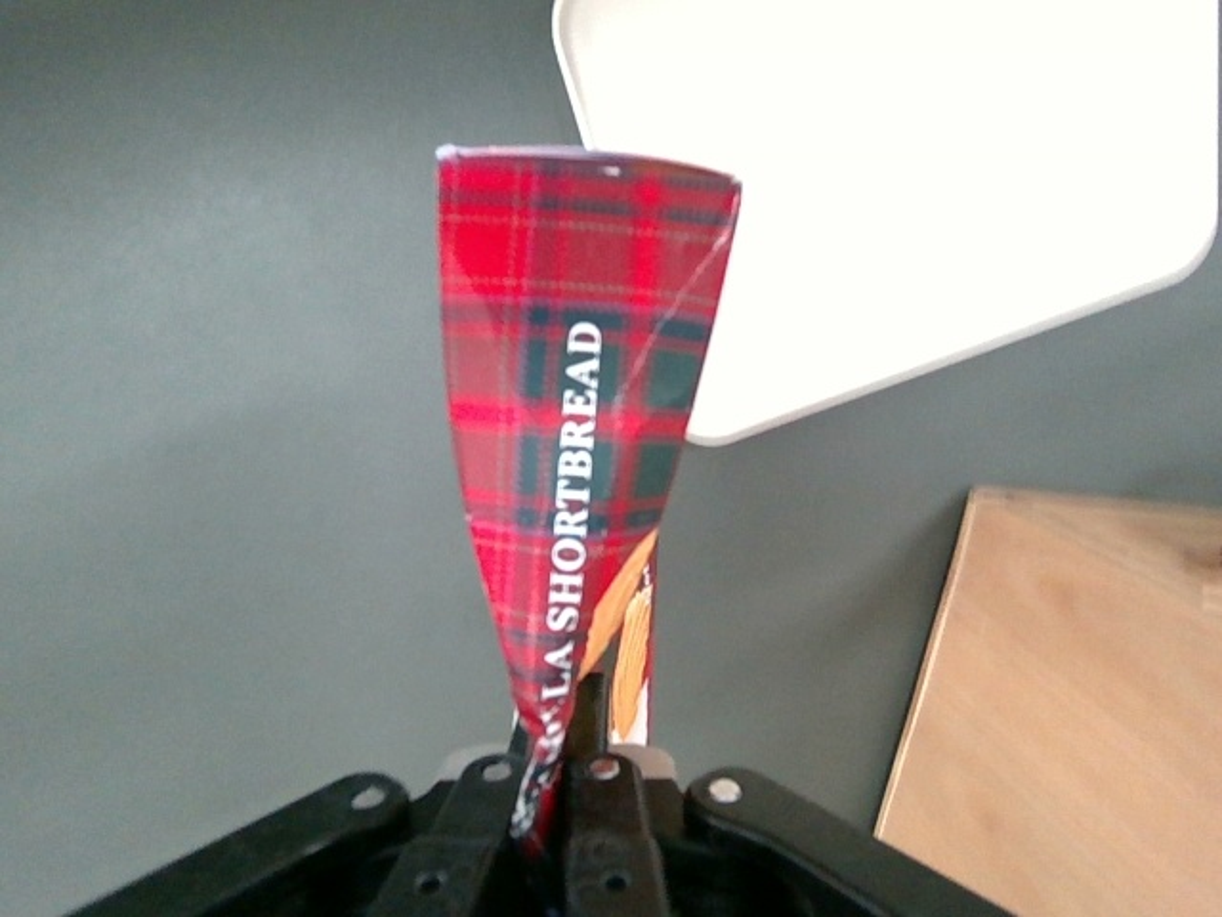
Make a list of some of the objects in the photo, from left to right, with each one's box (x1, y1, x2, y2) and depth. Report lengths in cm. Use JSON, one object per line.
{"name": "white plastic tray", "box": [554, 0, 1218, 445], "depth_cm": 43.9}
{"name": "light wooden box", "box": [876, 489, 1222, 917], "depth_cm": 42.3}

